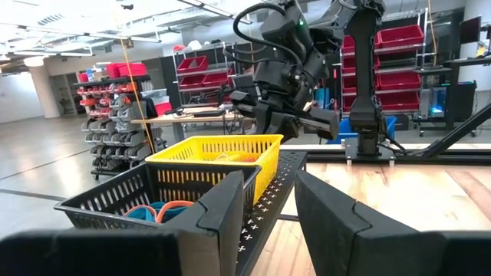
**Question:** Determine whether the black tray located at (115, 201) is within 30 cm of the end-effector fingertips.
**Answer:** Yes

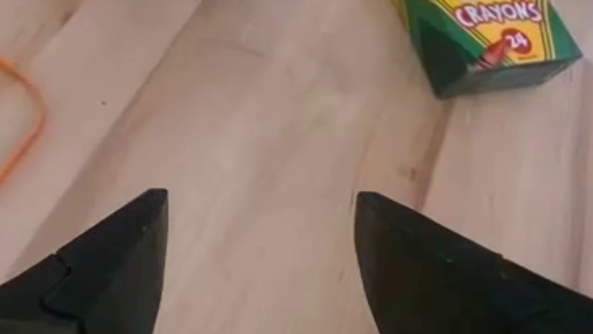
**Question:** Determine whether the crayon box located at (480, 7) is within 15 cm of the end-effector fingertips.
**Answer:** No

